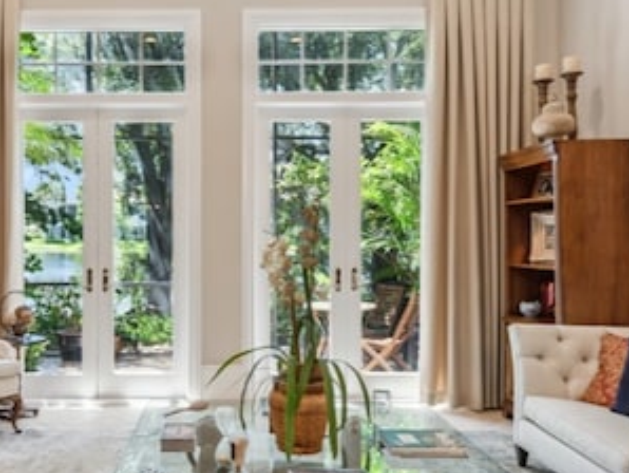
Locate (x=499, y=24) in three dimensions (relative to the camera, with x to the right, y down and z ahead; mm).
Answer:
(1246, -1468, 5052)

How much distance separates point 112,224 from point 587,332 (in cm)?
308

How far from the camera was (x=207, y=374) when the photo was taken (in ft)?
16.1

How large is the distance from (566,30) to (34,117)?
12.4ft

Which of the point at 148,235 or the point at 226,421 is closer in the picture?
the point at 226,421

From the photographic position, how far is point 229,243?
490 cm

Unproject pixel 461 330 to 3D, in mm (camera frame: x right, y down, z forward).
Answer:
(973, 643, 4970)

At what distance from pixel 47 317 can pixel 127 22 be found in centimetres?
220

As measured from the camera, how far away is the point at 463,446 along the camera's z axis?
2828 mm

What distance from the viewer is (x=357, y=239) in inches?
201

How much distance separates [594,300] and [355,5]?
250cm

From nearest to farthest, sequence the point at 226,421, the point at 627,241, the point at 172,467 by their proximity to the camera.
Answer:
the point at 172,467, the point at 226,421, the point at 627,241

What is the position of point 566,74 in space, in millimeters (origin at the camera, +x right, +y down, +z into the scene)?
(1472, -963, 4412)

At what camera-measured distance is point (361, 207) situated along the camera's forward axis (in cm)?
513

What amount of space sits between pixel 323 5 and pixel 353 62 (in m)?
0.45

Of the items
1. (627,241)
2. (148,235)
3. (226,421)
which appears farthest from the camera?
(148,235)

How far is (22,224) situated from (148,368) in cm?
138

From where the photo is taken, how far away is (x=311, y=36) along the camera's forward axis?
508 cm

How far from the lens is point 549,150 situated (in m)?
4.25

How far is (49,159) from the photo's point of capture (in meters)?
4.82

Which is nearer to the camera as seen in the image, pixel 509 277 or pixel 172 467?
pixel 172 467

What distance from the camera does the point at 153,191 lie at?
16.2ft

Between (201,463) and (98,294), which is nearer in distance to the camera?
(201,463)
